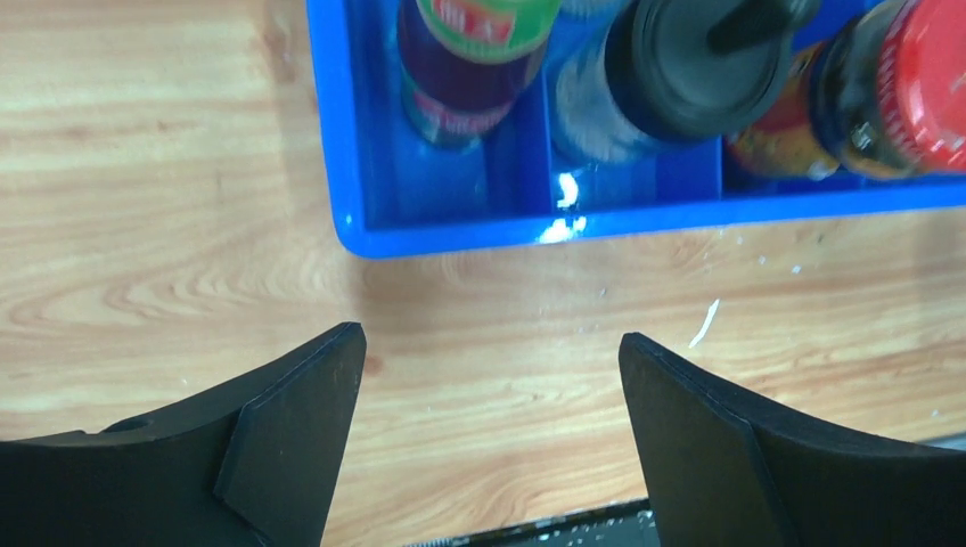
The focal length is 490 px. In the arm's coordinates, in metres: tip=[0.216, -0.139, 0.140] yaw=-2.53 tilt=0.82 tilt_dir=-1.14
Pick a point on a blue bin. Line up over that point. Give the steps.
Blue bin: at (427, 199)
Going straight down, the gripper lands at: (448, 294)
Offset right in the picture ~ -0.012 m
Offset up in the picture ~ 0.052 m
Picture right, in the arm's axes = (cos(yaw), sin(yaw)) = (cos(-2.53), sin(-2.53)) = (-0.819, -0.574)
Picture up, in the arm's axes = (-sin(yaw), cos(yaw)) = (0.574, -0.819)
Move = offset right * picture right + offset up * picture up = -0.012 * (-0.819, -0.574) + 0.052 * (0.574, -0.819) = (0.040, -0.036) m
Target = tip + move = (0.216, -0.139) + (0.040, -0.036) = (0.256, -0.175) m
Length of the move = sqrt(0.040**2 + (-0.036)**2) = 0.054 m
Lined up before moving (within 0.02 m)? 0.054 >= 0.02, so no
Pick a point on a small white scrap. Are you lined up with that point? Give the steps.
Small white scrap: at (712, 310)
Going straight down, the gripper lands at: (448, 294)
Offset right in the picture ~ 0.168 m
Offset up in the picture ~ -0.011 m
Picture right, in the arm's axes = (cos(yaw), sin(yaw)) = (cos(-2.53), sin(-2.53)) = (-0.819, -0.574)
Picture up, in the arm's axes = (-sin(yaw), cos(yaw)) = (0.574, -0.819)
Move = offset right * picture right + offset up * picture up = 0.168 * (-0.819, -0.574) + (-0.011) * (0.574, -0.819) = (-0.144, -0.087) m
Target = tip + move = (0.216, -0.139) + (-0.144, -0.087) = (0.072, -0.226) m
Length of the move = sqrt((-0.144)**2 + (-0.087)**2) = 0.168 m
Lined up (within 0.02 m)? 0.168 >= 0.02, so no
